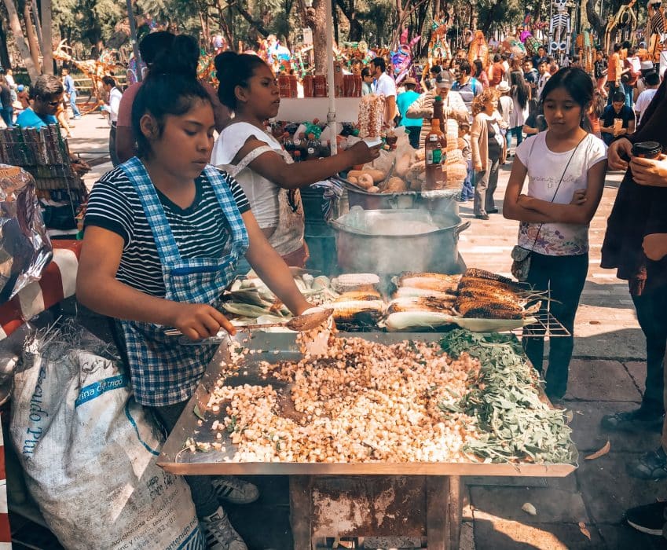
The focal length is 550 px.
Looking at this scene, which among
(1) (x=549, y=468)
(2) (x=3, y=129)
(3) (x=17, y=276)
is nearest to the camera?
(1) (x=549, y=468)

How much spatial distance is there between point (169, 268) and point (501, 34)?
200 ft

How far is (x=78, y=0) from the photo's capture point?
140ft

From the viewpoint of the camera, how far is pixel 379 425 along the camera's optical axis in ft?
7.01

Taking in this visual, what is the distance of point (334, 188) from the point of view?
15.2ft

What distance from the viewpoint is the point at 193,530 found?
2.51 metres

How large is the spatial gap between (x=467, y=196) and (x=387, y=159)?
13.6 ft

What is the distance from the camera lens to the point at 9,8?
472 inches

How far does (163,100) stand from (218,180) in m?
0.43

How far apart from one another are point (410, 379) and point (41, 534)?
6.07 ft

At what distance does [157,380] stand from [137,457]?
331 millimetres

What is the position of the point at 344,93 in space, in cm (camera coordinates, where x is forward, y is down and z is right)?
(596, -198, 12)

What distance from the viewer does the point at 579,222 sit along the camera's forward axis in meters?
3.09

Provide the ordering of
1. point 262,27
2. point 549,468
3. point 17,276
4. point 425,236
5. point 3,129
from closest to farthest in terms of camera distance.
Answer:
point 549,468
point 17,276
point 425,236
point 3,129
point 262,27

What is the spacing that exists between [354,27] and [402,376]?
1116 inches

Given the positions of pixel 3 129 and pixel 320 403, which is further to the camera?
pixel 3 129

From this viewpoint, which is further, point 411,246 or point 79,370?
point 411,246

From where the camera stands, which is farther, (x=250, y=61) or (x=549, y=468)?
(x=250, y=61)

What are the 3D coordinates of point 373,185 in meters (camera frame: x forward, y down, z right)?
(5.21, -0.85, 0.38)

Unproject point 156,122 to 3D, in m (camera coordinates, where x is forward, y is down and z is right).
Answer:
(2.01, -0.56, -0.65)

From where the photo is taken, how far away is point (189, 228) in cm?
217

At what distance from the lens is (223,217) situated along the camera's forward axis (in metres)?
2.29

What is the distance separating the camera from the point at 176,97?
6.51ft
